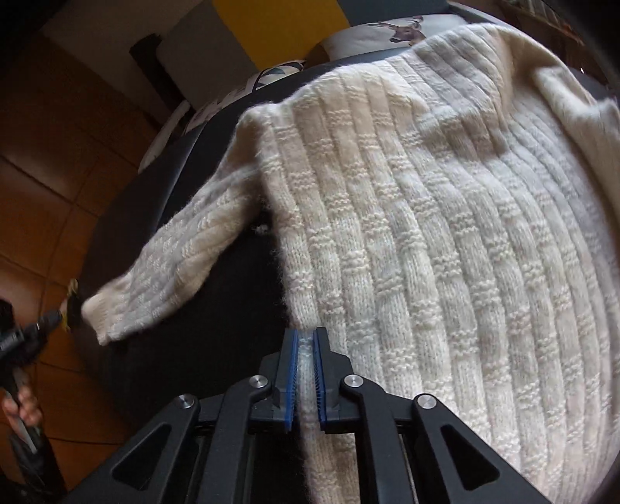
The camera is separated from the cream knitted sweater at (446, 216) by 0.12 m.
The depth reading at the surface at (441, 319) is 0.11 m.
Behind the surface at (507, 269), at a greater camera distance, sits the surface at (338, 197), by 0.05 m.
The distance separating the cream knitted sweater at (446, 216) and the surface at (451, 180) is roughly 0.03 m.
